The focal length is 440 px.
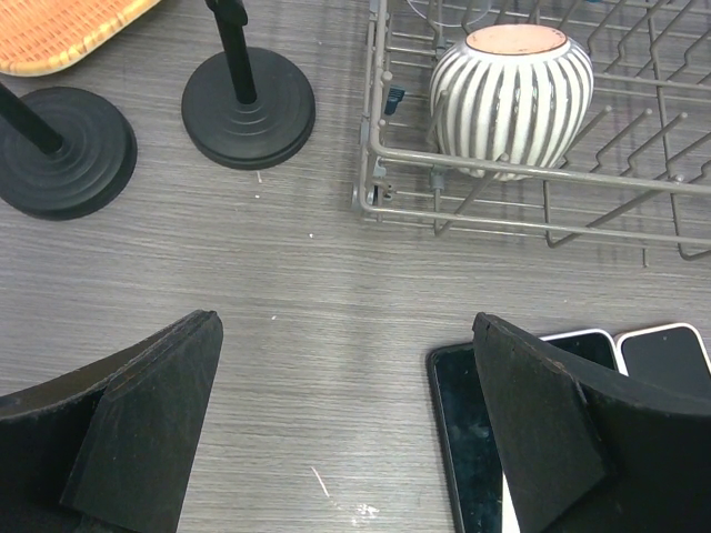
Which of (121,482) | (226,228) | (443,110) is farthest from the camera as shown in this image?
(226,228)

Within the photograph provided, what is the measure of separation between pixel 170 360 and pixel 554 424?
90mm

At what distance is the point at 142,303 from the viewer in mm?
333

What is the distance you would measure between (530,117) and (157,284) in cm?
28.8

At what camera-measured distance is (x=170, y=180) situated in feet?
1.17

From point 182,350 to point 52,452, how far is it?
0.163 feet

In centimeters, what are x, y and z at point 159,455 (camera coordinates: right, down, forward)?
(-4.6, 4.4, 10.2)

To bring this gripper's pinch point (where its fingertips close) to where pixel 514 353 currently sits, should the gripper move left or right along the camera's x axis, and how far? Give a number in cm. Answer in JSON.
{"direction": "right", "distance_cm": 4.4}

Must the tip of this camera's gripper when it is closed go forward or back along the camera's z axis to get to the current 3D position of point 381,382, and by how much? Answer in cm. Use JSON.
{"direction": "forward", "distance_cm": 18.5}

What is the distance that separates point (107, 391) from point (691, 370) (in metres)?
0.42

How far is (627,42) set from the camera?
422mm

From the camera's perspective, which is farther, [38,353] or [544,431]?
[38,353]

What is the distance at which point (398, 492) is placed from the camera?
31.7 centimetres

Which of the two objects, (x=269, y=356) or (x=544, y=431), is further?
(x=269, y=356)

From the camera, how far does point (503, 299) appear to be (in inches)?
14.09

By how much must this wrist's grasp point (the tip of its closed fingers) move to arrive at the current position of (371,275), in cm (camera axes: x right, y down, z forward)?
(1.5, -1.3, 20.4)

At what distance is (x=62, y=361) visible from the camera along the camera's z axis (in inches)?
12.56

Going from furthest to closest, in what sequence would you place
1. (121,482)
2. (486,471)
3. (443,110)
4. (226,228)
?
(226,228)
(486,471)
(443,110)
(121,482)

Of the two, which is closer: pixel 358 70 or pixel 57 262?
pixel 57 262

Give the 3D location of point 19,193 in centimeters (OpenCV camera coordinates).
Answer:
(-25.9, -5.8, 33.1)

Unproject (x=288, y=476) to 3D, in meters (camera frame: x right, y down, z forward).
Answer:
(-0.049, 0.151, 0.314)

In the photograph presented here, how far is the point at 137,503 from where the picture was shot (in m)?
0.09

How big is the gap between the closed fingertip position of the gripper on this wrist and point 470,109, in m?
0.17

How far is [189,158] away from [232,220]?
0.219ft

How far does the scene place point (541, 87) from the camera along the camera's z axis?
0.801 feet

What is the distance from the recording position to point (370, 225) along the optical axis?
363 millimetres

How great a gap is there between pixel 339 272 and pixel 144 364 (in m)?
0.26
